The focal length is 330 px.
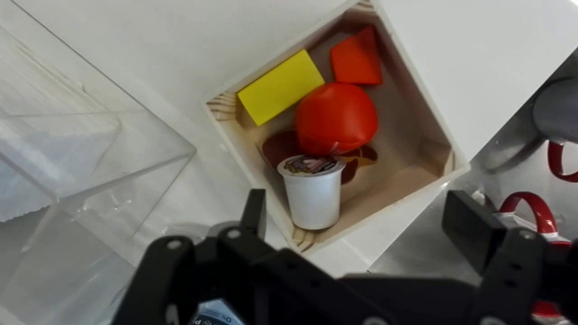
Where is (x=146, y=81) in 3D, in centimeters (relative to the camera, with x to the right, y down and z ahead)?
(-12.2, -7.0, 28.2)

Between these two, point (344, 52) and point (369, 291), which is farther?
point (344, 52)

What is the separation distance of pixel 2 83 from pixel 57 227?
143 millimetres

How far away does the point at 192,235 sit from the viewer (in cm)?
30.4

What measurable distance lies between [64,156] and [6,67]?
82mm

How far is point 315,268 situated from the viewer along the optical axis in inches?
3.56

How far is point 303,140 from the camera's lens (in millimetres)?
238

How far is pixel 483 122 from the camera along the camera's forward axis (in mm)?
263

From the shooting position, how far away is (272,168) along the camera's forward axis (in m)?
0.27

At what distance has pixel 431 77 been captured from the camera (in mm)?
260

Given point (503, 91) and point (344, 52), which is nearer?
point (344, 52)

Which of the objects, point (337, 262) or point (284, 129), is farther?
point (337, 262)

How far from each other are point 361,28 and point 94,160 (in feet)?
0.80

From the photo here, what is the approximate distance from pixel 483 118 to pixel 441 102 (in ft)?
0.11

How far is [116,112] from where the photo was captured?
289 mm

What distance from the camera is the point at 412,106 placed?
244 millimetres

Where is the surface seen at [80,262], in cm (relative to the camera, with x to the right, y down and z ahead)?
(-20.2, 9.5, 31.8)

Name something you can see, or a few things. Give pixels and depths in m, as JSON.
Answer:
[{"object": "small white container", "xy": [314, 198], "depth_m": 0.230}, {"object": "yellow block", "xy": [281, 87], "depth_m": 0.242}, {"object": "orange-red block", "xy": [356, 56], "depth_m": 0.225}, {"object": "pale wooden box", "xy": [399, 187], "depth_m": 0.244}]
